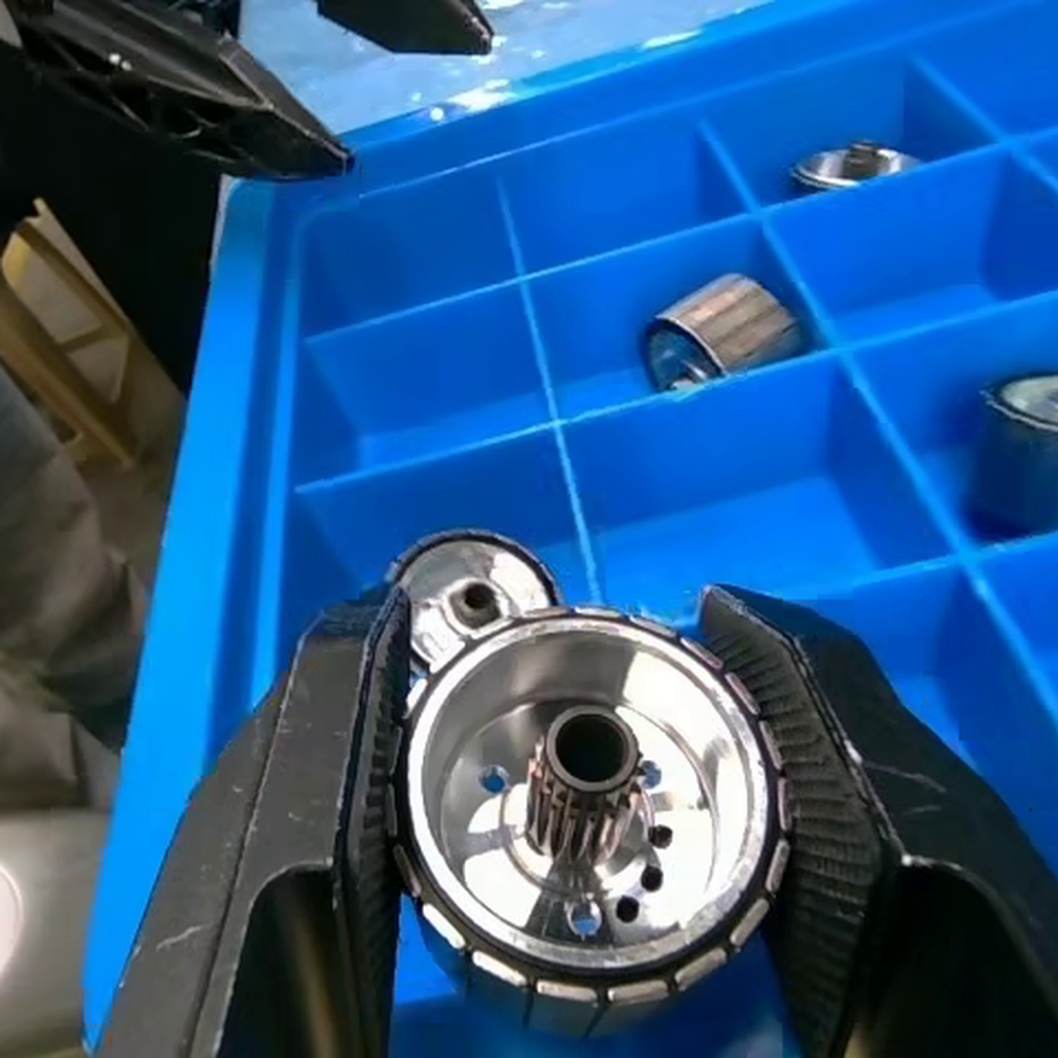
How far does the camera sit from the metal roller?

About 7.3 centimeters.

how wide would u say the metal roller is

Something like 3.3 centimeters.

